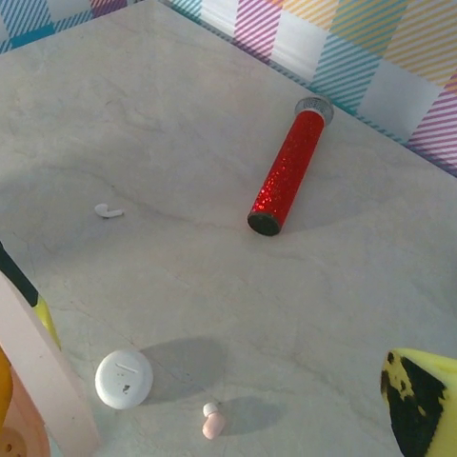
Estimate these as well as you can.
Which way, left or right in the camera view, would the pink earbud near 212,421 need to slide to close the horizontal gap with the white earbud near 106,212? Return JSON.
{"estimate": "left"}

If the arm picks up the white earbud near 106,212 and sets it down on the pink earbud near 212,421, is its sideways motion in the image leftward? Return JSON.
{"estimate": "no"}

